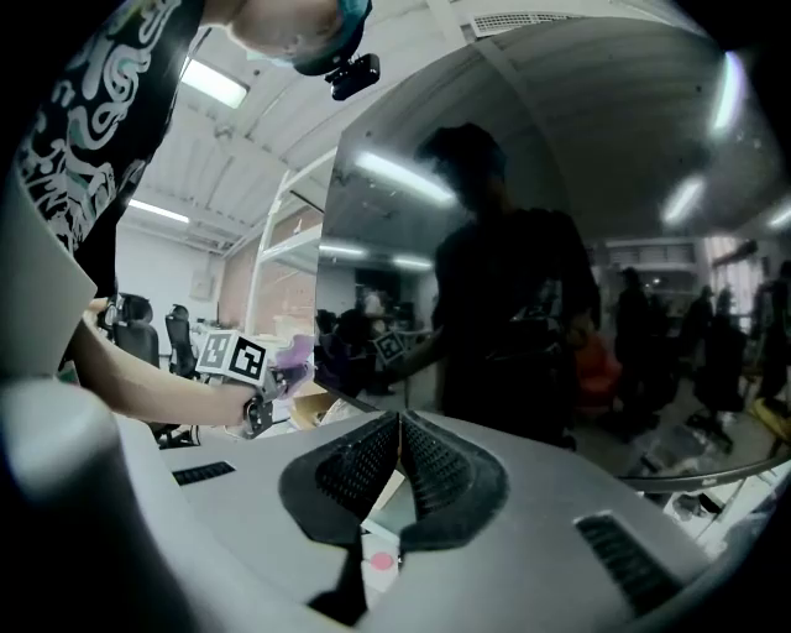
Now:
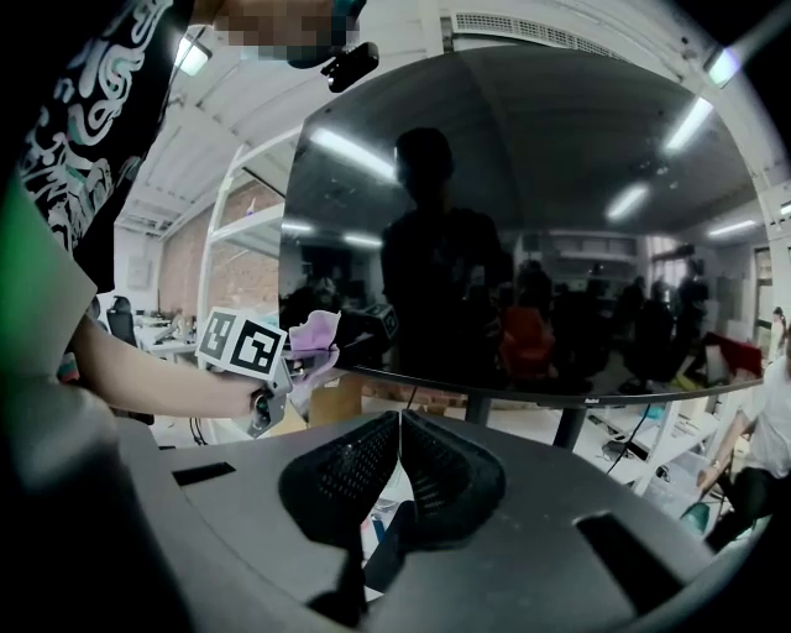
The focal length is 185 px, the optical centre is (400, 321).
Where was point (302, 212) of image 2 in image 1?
[340, 227]
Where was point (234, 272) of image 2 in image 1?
[288, 291]
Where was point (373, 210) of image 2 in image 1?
[422, 215]
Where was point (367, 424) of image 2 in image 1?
on the gripper
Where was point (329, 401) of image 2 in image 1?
hidden
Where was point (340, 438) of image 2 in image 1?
on the gripper
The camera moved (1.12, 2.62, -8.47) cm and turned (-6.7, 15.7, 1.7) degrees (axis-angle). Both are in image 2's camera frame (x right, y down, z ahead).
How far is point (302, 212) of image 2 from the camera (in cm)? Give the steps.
In image 1: (340, 227)
Lens distortion: too large to triangulate
Estimated depth ≈ 36.0 cm
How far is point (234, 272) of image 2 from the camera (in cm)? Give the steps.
In image 1: (288, 291)
Lens distortion: too large to triangulate
Estimated depth ≈ 139.9 cm
